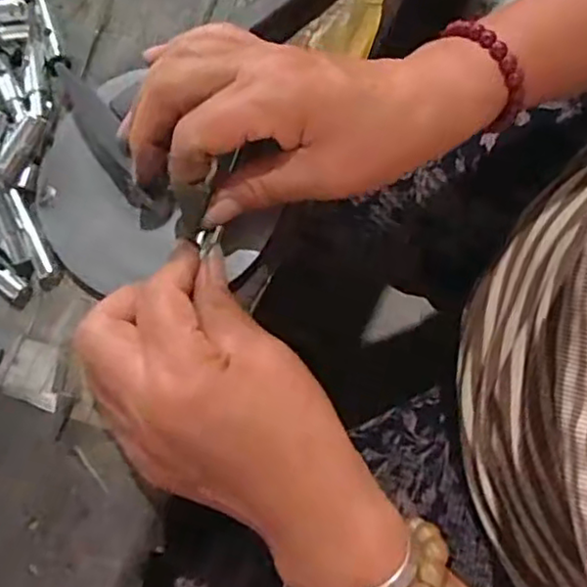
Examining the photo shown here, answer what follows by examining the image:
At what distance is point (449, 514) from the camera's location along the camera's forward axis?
45.8 cm

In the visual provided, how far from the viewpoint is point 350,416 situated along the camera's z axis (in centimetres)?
94.2

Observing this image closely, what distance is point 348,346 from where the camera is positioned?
95.8cm

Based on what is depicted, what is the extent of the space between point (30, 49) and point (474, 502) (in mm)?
391

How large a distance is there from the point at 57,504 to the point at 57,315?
0.091m

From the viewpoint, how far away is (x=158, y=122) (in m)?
0.293

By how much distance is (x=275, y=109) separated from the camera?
0.271m

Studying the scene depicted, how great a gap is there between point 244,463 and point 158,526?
0.095 metres

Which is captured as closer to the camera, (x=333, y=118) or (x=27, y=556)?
(x=333, y=118)

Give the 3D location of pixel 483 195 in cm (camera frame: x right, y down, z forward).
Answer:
(13.3, -7.0, 44.9)

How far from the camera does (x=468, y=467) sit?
45.3cm

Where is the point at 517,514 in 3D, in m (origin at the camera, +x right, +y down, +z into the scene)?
(0.138, 0.133, 0.416)

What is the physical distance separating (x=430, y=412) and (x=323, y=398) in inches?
9.74

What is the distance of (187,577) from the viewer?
1.383ft

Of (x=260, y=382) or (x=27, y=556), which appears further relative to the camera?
(x=27, y=556)

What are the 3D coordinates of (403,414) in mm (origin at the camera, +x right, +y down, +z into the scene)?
(87, 91, 525)

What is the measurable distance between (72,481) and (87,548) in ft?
0.103

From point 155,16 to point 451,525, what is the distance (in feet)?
1.217

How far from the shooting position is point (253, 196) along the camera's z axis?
0.991 feet

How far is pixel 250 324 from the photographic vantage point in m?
0.310
